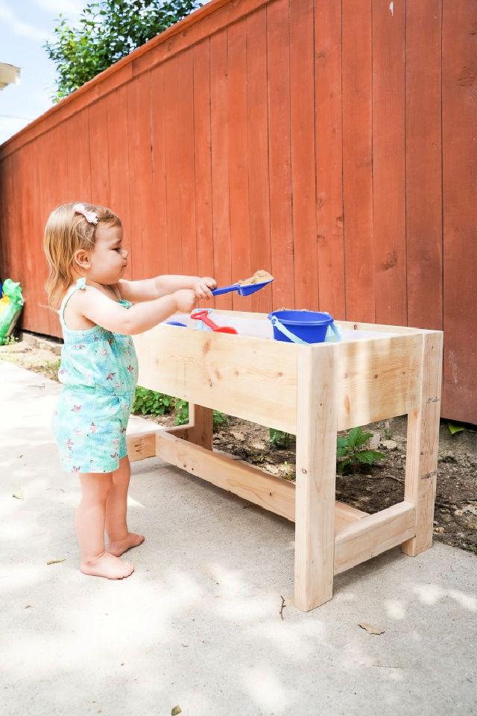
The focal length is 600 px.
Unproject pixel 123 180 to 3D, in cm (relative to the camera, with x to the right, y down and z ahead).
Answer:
(-112, -172, 586)

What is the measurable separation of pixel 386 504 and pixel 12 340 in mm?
7521

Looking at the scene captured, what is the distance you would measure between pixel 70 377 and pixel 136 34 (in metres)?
9.51

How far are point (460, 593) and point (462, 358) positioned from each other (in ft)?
4.53

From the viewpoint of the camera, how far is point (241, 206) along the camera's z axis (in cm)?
424

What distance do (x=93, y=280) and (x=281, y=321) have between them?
2.27 ft

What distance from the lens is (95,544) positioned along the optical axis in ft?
6.89

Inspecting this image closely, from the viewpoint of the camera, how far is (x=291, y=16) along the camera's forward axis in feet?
12.2

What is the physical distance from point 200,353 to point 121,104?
439 centimetres

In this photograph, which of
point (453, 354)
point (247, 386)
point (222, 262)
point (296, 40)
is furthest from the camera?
point (222, 262)

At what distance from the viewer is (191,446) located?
2850 millimetres

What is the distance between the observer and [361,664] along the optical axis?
1.58 metres

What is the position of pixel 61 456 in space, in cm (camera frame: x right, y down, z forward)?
(-62, 35, 211)

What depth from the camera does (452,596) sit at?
1.91 m

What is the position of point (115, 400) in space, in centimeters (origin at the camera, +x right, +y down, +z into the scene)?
(-44, 15, 215)

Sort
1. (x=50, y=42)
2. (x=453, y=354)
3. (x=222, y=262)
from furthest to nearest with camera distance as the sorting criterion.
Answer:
(x=50, y=42), (x=222, y=262), (x=453, y=354)

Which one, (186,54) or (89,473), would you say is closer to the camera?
(89,473)

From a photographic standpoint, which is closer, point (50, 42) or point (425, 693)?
point (425, 693)

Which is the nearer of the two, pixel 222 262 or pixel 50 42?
pixel 222 262

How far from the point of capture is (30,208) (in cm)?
859

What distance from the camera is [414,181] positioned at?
310 centimetres

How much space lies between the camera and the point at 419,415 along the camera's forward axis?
2133mm

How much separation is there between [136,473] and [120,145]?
12.7ft
